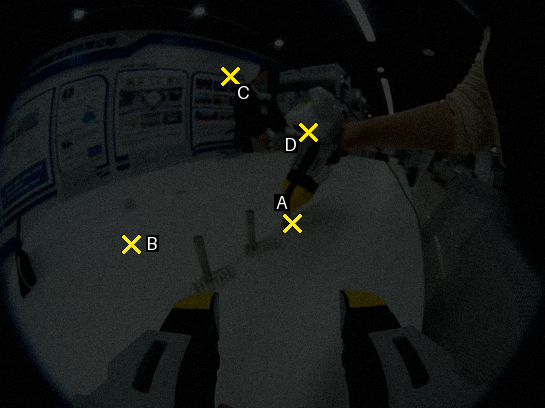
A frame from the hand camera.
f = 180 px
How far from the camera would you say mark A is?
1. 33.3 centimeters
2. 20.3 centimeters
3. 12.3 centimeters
1
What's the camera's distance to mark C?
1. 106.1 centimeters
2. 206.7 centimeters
2
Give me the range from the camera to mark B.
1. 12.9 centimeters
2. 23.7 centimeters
2
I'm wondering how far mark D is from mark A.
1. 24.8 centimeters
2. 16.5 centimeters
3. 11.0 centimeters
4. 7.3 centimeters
2
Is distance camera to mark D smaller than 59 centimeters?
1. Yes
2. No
1
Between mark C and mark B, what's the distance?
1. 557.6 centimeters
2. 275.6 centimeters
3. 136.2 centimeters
2
